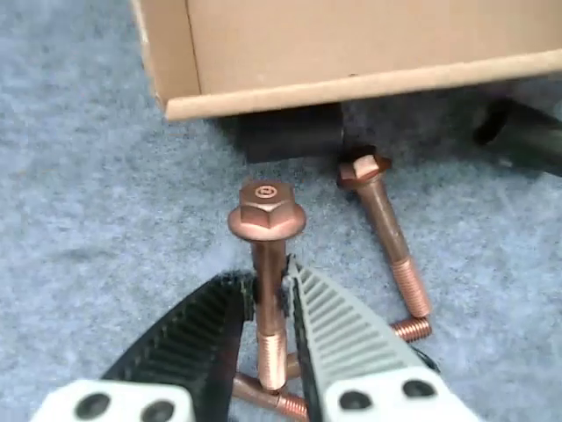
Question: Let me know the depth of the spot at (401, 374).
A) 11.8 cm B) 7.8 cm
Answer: B

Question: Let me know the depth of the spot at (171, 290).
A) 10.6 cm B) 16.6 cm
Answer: B

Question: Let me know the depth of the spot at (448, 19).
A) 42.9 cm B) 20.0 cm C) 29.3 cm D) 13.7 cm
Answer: D

